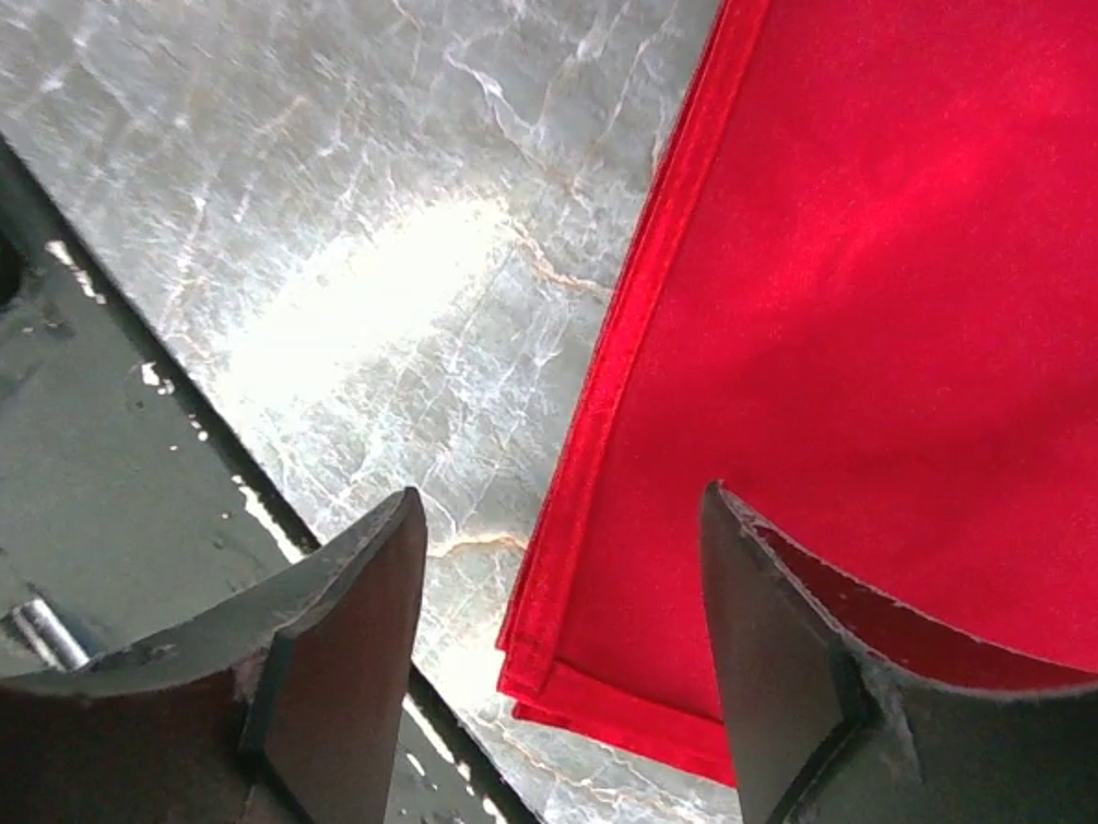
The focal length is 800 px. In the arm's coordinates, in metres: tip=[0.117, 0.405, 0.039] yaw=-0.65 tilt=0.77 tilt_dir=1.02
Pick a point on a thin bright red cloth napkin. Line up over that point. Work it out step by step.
Thin bright red cloth napkin: at (985, 317)
Going straight down, the gripper lands at: (574, 477)
Offset right in the image ≈ 0.086 m
Offset up in the image ≈ 0.036 m
Image right, in the arm's axes = (cos(yaw), sin(yaw)) = (cos(-0.65), sin(-0.65)) = (0.796, -0.605)
Image up, in the arm's axes = (-sin(yaw), cos(yaw)) = (0.605, 0.796)
Move = offset right × image right + offset up × image up = 0.086 × (0.796, -0.605) + 0.036 × (0.605, 0.796) = (0.090, -0.023) m
Target = tip + move = (0.117, 0.405) + (0.090, -0.023) = (0.207, 0.382) m
Length of the move = √(0.090² + (-0.023)²) = 0.093 m
Lined up already (within 0.02 m)? 0.093 ≥ 0.02, so no
